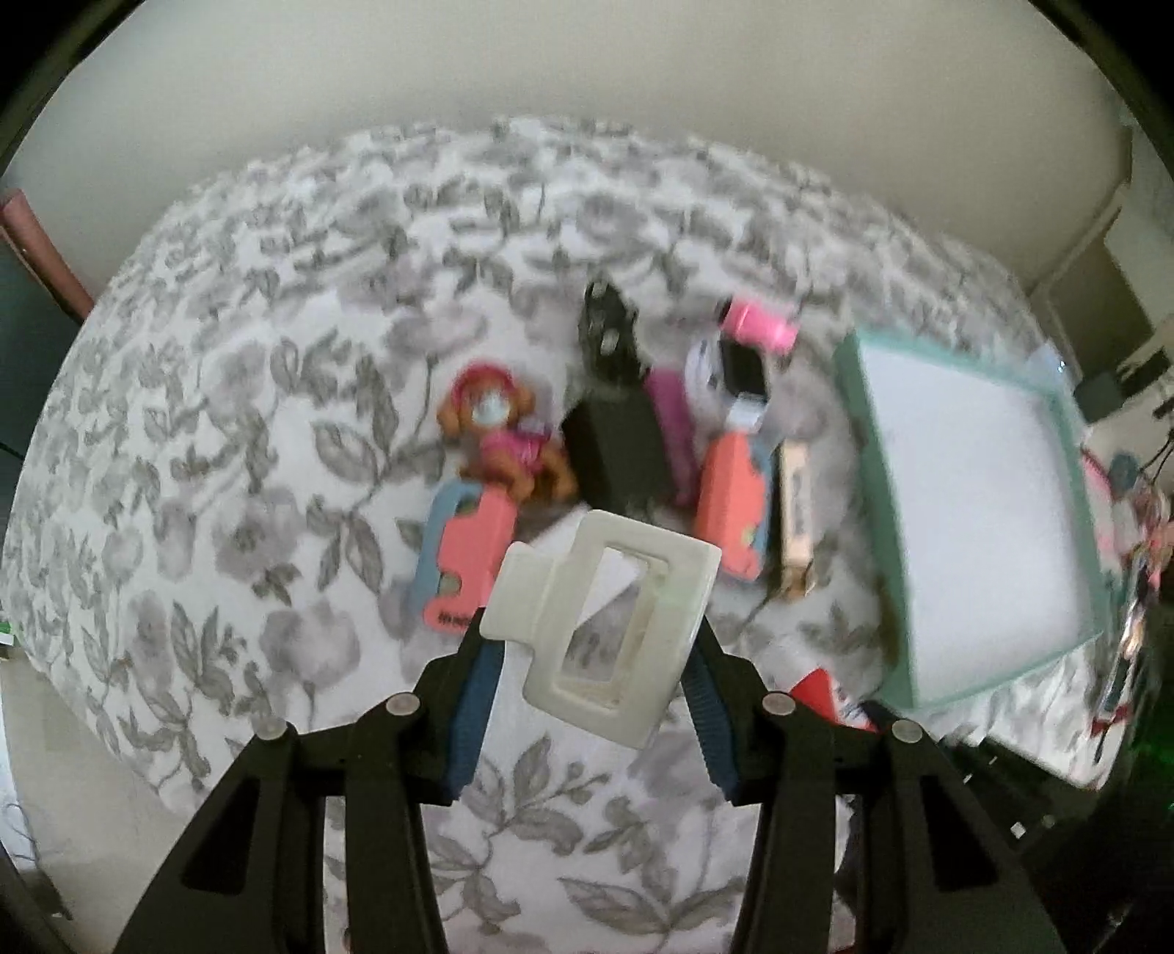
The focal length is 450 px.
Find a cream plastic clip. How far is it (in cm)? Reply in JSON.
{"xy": [540, 594], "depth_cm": 10.5}
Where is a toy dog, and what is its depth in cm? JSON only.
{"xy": [483, 405], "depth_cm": 20.7}
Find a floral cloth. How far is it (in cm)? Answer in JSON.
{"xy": [238, 461], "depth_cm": 22.8}
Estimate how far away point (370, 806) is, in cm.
5.1
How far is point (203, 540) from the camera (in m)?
0.211
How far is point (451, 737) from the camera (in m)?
0.073
